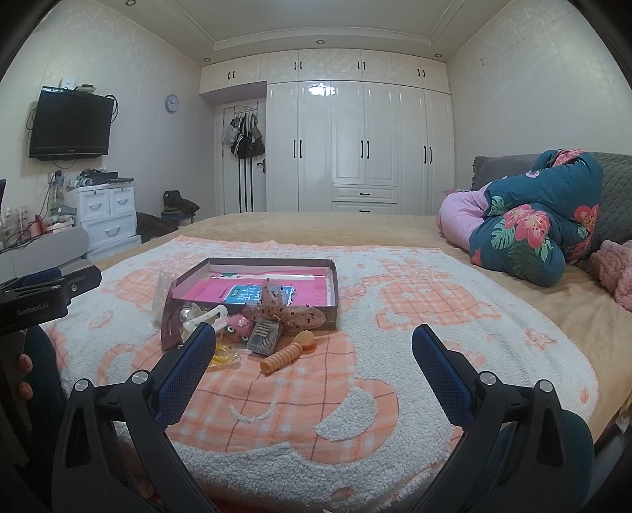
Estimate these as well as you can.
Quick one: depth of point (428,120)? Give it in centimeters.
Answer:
Around 239.7 cm.
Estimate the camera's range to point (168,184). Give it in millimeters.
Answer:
Its depth is about 2288 mm.
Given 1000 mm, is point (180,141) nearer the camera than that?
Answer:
No.
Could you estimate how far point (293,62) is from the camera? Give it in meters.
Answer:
Its depth is about 2.315 m.
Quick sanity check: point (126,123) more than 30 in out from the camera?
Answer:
Yes.
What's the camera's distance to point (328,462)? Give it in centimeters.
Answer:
I'd say 14.2 cm.
